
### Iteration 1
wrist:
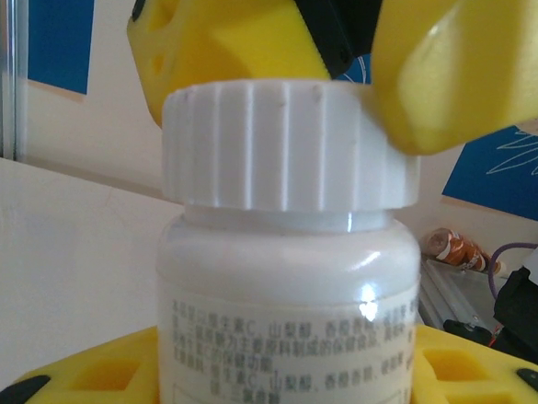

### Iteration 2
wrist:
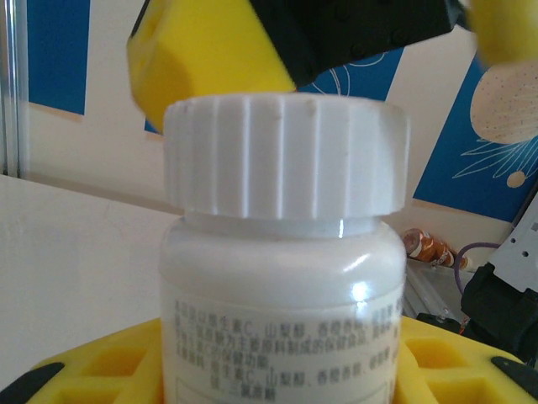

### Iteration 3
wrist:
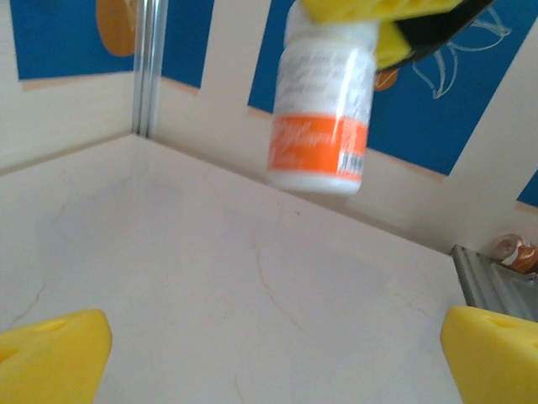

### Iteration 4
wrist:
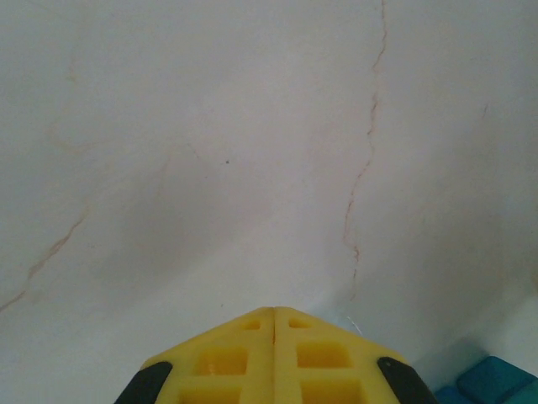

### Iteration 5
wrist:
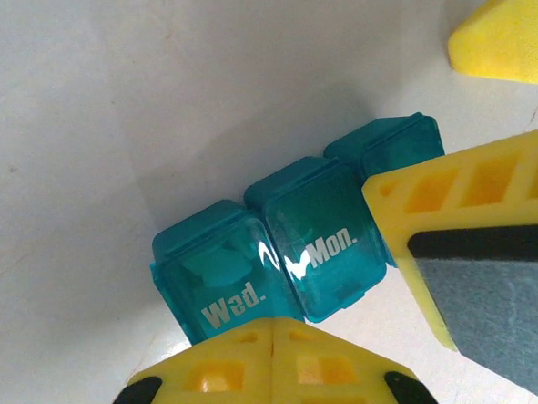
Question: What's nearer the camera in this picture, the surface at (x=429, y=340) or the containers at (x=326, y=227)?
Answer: containers at (x=326, y=227)

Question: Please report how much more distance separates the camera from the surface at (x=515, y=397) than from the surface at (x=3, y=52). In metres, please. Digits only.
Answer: 0.109

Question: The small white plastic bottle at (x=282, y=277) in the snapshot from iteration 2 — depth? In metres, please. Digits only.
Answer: 0.047

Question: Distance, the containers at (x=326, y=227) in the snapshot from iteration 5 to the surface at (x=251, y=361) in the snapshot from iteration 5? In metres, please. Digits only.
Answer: 0.040

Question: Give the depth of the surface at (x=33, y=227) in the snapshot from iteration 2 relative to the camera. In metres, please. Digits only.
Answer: 0.469

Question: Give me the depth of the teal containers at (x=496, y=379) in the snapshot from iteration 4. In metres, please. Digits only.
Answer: 0.149

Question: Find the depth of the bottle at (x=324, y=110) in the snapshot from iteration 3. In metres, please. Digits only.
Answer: 0.134

